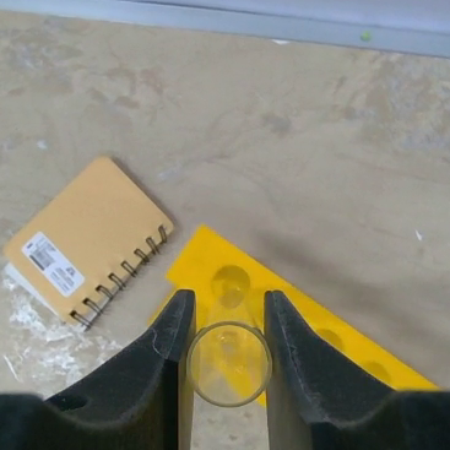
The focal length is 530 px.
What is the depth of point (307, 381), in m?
0.087
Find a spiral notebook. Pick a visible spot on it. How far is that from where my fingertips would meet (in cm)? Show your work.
Where the fingertips would meet: at (229, 299), depth ≈ 15.0 cm
Spiral notebook: at (82, 248), depth ≈ 38.8 cm
Ahead = object depth - fingertip depth = 38.8 - 15.0 = 23.8 cm
Right of the fingertips ≈ -11.0 cm
Down from the fingertips ≈ -1.3 cm
Distance = sqrt(ahead^2 + right^2 + down^2) = sqrt(23.8^2 + (-11.0)^2 + (-1.3)^2) = 26.3 cm
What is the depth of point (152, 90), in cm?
41.8
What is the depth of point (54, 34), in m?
0.425
